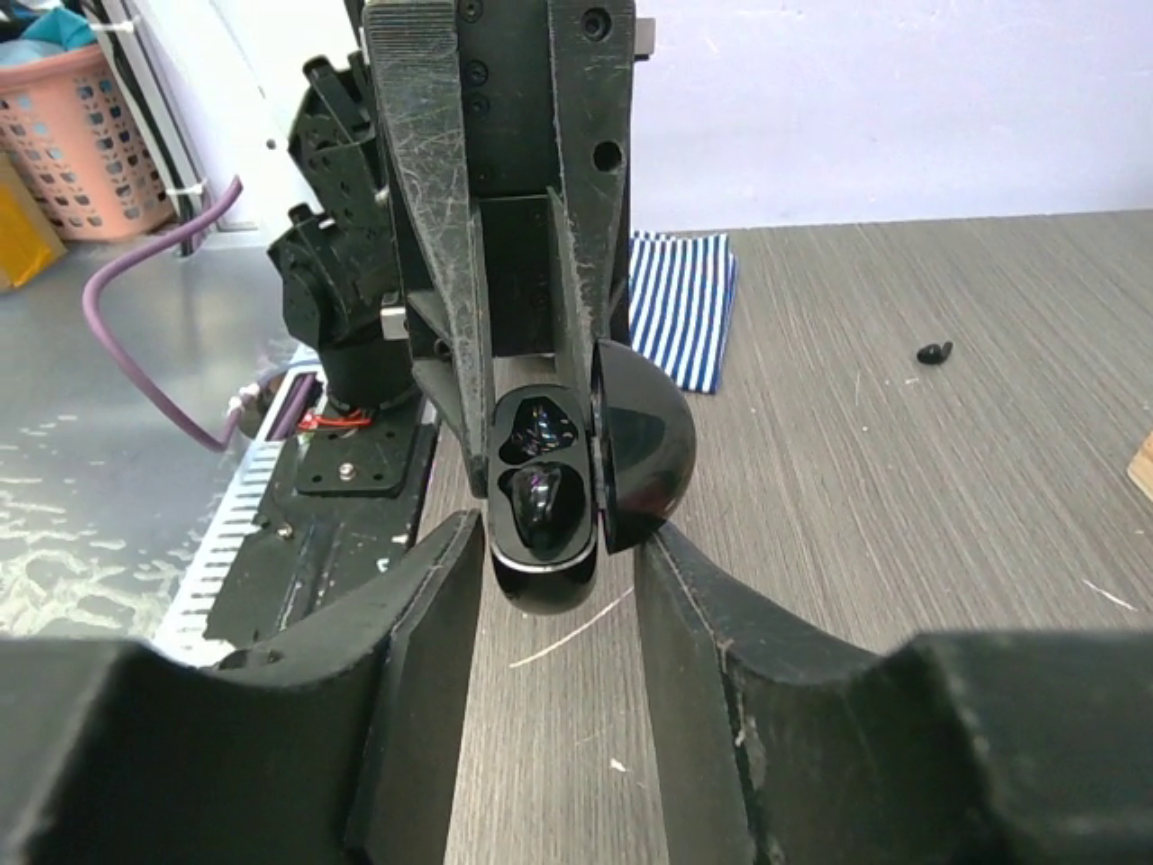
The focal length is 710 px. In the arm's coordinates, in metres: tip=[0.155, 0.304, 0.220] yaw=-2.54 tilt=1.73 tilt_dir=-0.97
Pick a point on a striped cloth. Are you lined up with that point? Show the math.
Striped cloth: at (681, 292)
Spot straight below the gripper: (556, 525)
Error right in the picture: about 0.091 m
Error up in the picture: about 0.406 m
Picture right, in the arm's axes = (cos(yaw), sin(yaw)) = (cos(-2.54), sin(-2.54)) = (-0.824, -0.566)
Picture up, in the arm's axes = (-sin(yaw), cos(yaw)) = (0.566, -0.824)
Move = error right * picture right + error up * picture up = 0.091 * (-0.824, -0.566) + 0.406 * (0.566, -0.824) = (0.155, -0.386) m
Goal = tip + move = (0.155, 0.304) + (0.155, -0.386) = (0.310, -0.082) m
Length of the move = sqrt(0.155^2 + (-0.386)^2) = 0.416 m
Lined up (within 0.02 m)? 0.416 >= 0.02, so no
